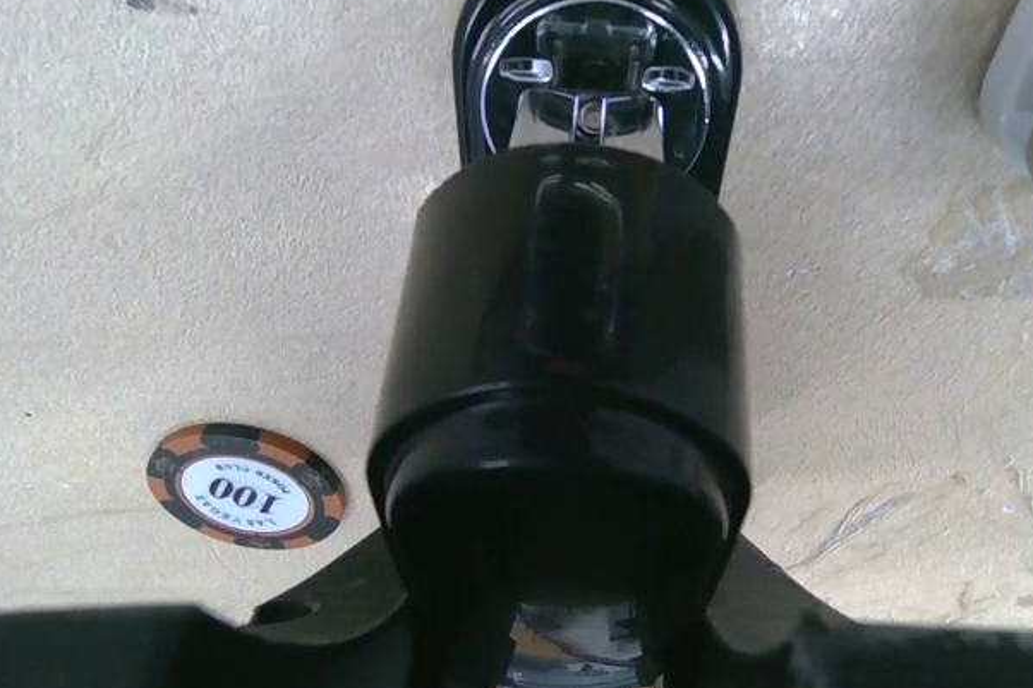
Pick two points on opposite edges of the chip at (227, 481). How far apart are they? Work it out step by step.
True size ~ 3.9 cm
Edge pixels: (149, 460), (341, 512)
Size in pixels = sqrt((341 - 149)**2 + (512 - 460)**2) = 199 px
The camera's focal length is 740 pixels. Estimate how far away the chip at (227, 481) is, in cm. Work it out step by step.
Depth = focal length * true size / size in pixels = 740 * 3.9 / 199 = 14.5 cm
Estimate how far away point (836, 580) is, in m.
0.180
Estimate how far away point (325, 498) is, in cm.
15.6
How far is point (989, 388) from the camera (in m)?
0.136
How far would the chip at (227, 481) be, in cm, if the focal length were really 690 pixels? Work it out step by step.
Depth = focal length * true size / size in pixels = 690 * 3.9 / 199 = 13.5 cm
